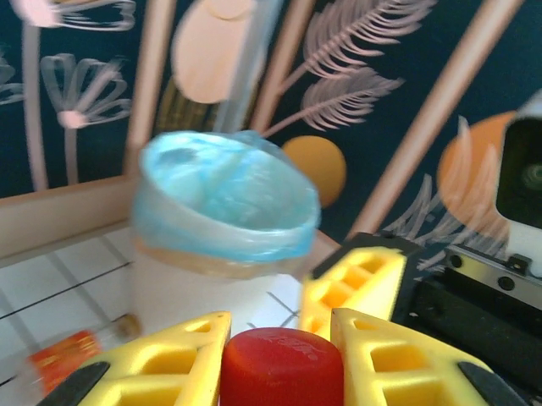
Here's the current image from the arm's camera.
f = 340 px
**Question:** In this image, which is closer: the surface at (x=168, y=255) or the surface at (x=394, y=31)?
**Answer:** the surface at (x=168, y=255)

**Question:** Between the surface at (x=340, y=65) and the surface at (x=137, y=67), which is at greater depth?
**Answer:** the surface at (x=340, y=65)

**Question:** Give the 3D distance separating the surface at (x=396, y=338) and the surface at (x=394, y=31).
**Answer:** 68.5 cm

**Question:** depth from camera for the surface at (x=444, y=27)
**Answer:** 57.7 cm

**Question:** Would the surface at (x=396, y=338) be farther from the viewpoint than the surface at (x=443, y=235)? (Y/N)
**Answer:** N

